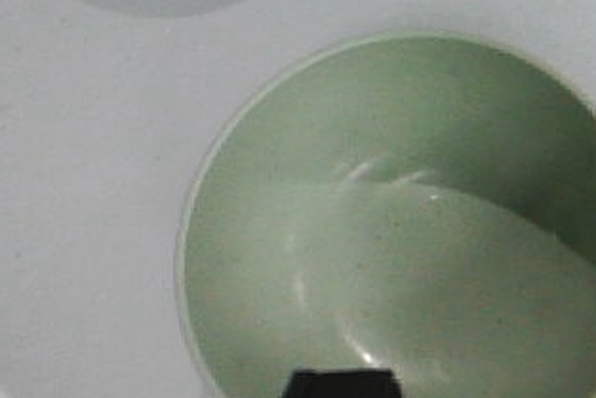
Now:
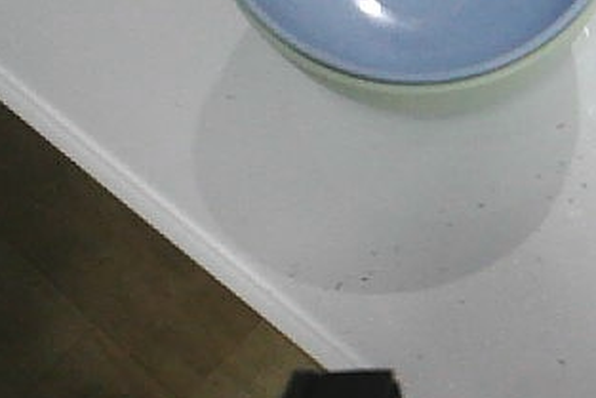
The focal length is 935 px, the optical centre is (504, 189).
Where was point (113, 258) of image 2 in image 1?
hidden
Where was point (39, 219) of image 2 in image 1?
hidden
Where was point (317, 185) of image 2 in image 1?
out of view
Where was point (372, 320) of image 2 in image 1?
out of view
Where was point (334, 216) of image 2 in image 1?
out of view
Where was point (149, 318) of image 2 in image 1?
hidden
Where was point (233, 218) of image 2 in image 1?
out of view
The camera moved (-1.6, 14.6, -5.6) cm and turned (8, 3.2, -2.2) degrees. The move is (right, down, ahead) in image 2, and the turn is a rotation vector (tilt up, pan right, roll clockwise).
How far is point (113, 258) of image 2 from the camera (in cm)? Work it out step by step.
Match in image 1: hidden, so can't triangulate
Estimated depth ≈ 105.4 cm
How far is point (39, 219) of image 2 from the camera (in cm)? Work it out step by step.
Match in image 1: hidden, so can't triangulate
Estimated depth ≈ 107.0 cm
